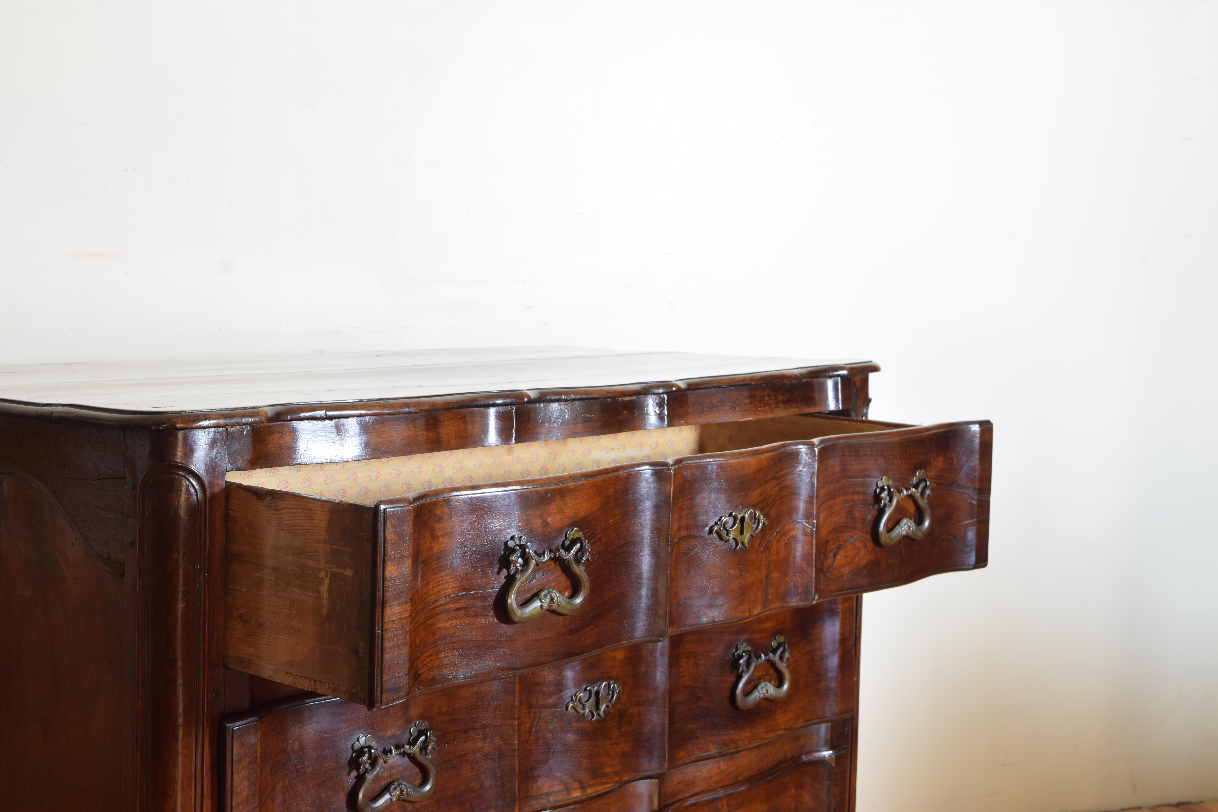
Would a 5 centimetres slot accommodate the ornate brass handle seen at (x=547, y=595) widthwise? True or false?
false

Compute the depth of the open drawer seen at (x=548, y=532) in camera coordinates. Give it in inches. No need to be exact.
67 inches from the camera.

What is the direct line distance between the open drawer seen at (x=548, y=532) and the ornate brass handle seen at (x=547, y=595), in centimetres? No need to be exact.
6 centimetres

